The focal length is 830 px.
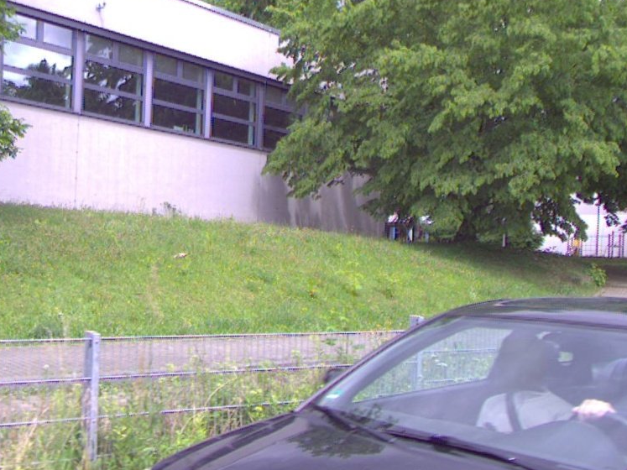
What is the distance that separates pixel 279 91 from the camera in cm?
3354

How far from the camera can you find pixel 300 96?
29814mm

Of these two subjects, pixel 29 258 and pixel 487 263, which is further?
pixel 487 263

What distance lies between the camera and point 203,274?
15.2 m

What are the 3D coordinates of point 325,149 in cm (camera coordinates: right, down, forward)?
(27, -268, 2782)

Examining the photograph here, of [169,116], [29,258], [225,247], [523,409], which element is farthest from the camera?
[169,116]

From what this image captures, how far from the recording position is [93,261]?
45.8 feet

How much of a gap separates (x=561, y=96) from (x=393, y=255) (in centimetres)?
626

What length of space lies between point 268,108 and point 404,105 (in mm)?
12581

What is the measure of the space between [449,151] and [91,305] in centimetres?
1483

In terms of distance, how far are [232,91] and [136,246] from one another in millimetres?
16513

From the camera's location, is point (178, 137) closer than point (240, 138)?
Yes

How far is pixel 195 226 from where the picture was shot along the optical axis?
60.5 ft

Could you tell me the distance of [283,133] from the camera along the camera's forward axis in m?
28.0

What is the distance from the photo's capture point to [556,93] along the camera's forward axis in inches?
952

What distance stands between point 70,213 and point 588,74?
15541 mm

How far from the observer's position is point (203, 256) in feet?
53.1

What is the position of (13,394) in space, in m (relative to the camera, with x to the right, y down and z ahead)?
(-2.79, 1.43, 7.34)

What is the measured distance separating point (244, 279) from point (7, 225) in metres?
4.61

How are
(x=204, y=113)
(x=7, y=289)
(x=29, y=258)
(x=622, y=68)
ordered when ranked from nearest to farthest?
(x=7, y=289) → (x=29, y=258) → (x=622, y=68) → (x=204, y=113)

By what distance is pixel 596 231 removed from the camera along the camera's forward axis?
80.2m

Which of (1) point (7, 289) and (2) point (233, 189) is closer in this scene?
(1) point (7, 289)

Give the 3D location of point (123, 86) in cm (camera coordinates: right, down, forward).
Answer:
(-616, -465, 2638)
